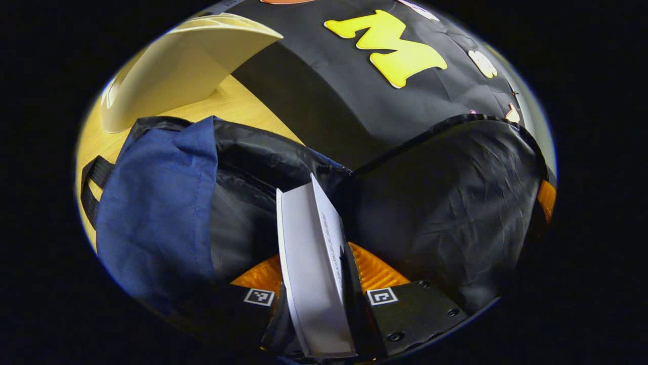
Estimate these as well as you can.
white-paged book (x, y):
(314, 268)
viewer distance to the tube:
Not in view.
farthest of point (363, 87) and point (231, 106):
Point (363, 87).
point (261, 68) depth value:
29.0 cm.
